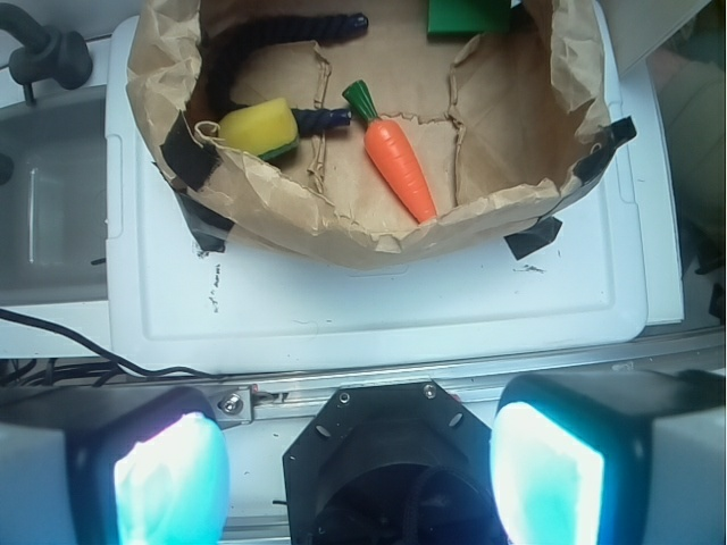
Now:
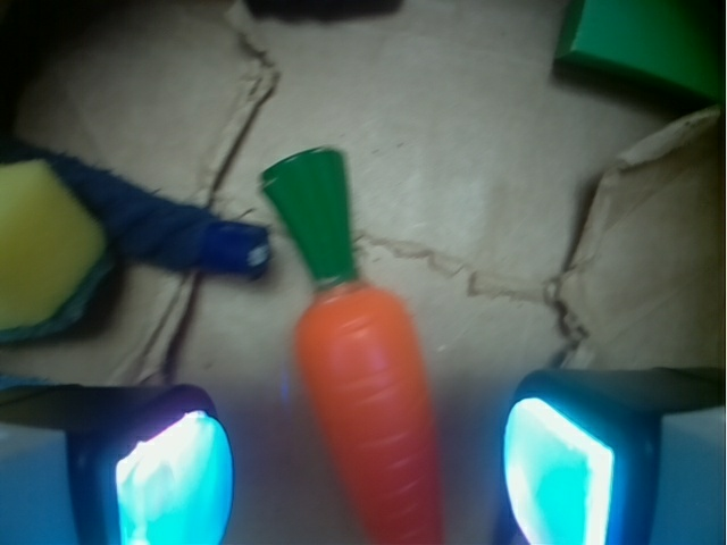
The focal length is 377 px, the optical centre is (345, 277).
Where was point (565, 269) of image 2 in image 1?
[449, 106]
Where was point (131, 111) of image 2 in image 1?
[281, 90]
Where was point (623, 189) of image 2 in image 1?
[459, 73]
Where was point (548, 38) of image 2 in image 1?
[422, 29]
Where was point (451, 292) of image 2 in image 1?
[412, 124]
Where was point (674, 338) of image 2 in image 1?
[498, 120]
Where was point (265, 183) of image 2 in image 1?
[344, 94]
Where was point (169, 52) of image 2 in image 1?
[289, 66]
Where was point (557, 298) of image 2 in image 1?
[449, 116]
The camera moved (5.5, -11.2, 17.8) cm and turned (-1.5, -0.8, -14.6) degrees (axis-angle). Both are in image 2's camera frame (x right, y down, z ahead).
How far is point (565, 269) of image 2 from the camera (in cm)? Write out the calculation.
Same point in image 1: (449, 106)
Lens distortion: small
Without the rotation = (449, 106) rotated by (1.5, 0.8, 14.6) degrees = (498, 126)
Shift in y = 126 - 269 = -143 px
Pixels from centre = 126 - 277 = -151 px
Depth = (focal length · move down - pixels from centre · move ahead) / shift = (377 · (-11.2) - (-151) · 17.8) / (-143) = (-4222.4 - (-2687.8)) / (-143) = -1534.6 / (-143) = 10.7 cm
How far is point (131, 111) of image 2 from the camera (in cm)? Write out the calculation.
Same point in image 1: (281, 90)
Lens distortion: too large to triangulate
Depth ≈ 10.4 cm
